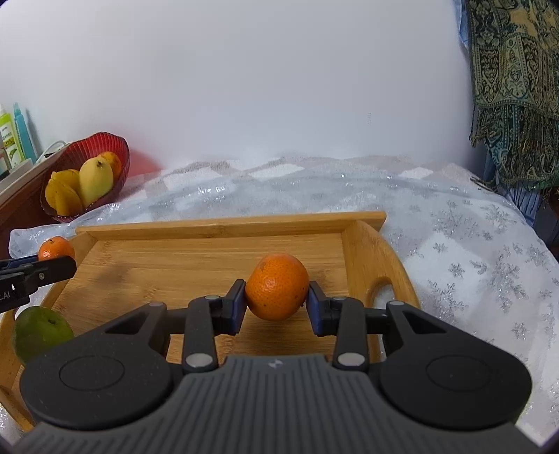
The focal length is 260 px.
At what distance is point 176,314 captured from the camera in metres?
0.091

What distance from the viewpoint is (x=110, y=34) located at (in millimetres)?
363

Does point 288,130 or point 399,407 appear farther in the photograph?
point 288,130

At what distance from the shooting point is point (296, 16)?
356mm

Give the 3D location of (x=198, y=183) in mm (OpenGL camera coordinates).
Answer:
(-131, 66, -414)

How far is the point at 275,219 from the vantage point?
0.246 metres

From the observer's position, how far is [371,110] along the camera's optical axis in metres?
0.450

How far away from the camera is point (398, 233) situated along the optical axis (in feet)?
0.805

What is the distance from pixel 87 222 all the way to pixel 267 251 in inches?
11.41

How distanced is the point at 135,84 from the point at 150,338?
0.570 m

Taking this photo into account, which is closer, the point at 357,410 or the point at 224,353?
the point at 357,410

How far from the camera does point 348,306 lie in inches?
3.64

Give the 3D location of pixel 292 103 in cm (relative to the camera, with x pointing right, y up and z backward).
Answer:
(2.8, 22.9, -46.0)

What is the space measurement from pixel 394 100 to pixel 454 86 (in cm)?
14.8

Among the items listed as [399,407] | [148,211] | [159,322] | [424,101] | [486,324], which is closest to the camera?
[399,407]

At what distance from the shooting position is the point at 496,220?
24.4cm

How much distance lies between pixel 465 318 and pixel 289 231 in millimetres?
176
